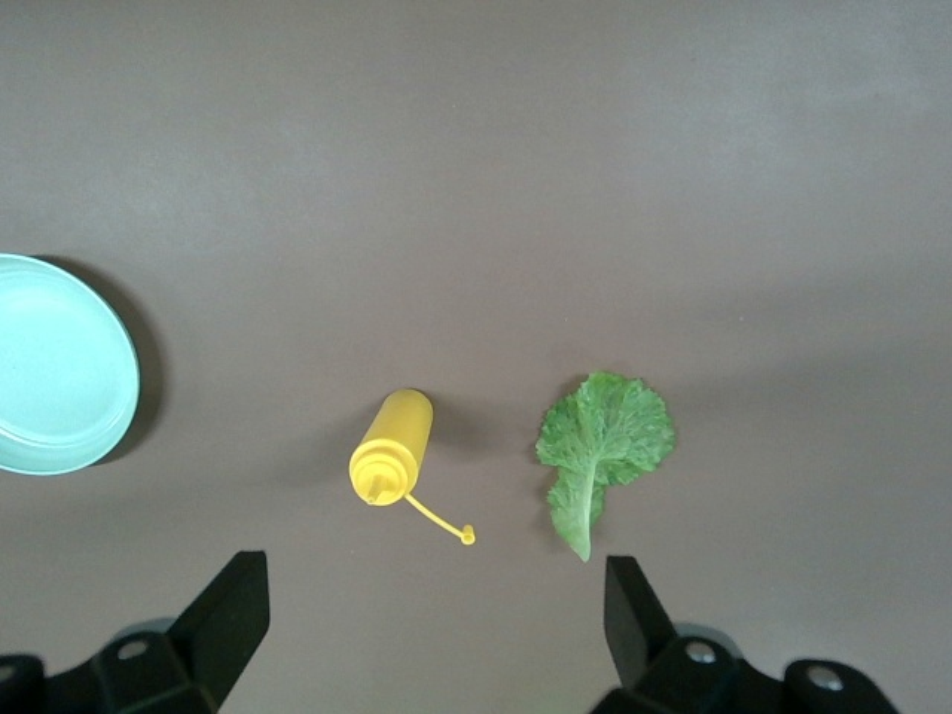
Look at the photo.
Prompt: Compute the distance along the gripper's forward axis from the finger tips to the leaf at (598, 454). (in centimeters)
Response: 34.4 centimeters

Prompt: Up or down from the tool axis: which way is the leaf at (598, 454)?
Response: Down

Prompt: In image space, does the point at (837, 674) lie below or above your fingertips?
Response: Below

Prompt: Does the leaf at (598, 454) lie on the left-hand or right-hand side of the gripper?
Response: Right

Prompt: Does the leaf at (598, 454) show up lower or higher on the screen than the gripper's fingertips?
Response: Higher

